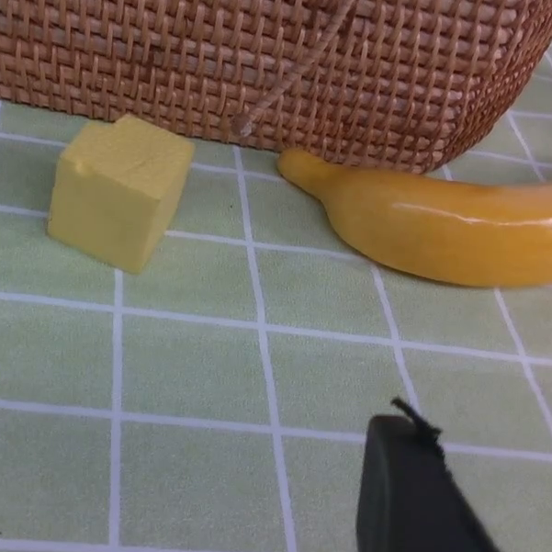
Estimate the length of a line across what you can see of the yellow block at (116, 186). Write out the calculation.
Real size ~ 4.7 cm
Opposite edges: (88, 254), (144, 121)
Apparent size = sqrt((144 - 88)**2 + (254 - 121)**2) = 144 px
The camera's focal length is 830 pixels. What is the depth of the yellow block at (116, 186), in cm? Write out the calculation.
Distance from the camera = focal length * real size / apparent size = 830 * 4.7 / 144 = 27.1 cm
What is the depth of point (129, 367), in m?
0.247
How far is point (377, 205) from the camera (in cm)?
28.9
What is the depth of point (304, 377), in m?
0.266
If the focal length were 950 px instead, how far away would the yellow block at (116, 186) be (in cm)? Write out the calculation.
Distance from the camera = focal length * real size / apparent size = 950 * 4.7 / 144 = 31.0 cm
